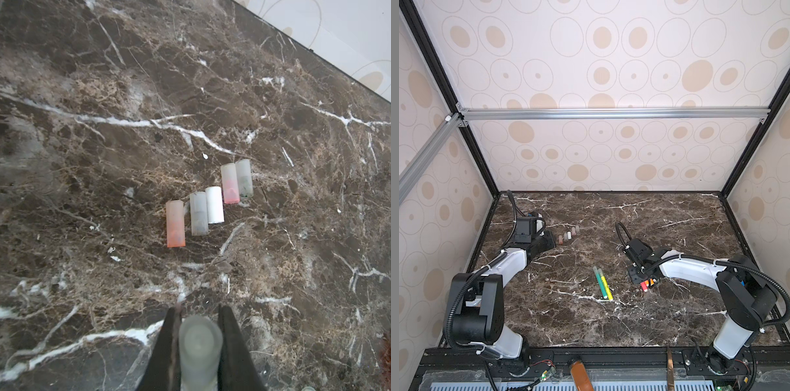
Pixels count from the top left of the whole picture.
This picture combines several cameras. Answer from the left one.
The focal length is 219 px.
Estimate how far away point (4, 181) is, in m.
0.147
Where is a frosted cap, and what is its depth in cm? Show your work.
Location: (200, 345)
Edges: (179, 352), (221, 352)
Apparent span = 221 − 179 = 42 px
True span ≈ 1.3 cm
Distance from the camera = focal length × true span / apparent span = 219 × 1.3 / 42 = 6.8 cm
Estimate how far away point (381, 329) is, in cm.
28.4
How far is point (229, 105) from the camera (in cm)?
25.1
